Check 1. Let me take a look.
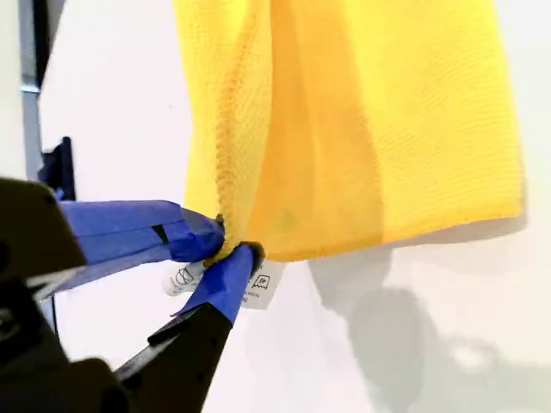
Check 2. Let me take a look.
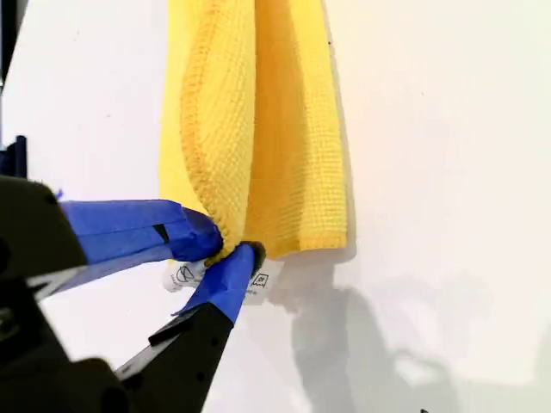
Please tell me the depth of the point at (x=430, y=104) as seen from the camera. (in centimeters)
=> 14.5
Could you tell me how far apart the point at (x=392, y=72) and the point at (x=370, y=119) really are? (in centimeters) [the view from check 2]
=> 1.9
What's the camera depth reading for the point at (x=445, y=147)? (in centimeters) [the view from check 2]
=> 14.2
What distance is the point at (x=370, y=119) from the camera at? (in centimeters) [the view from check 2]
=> 16.1
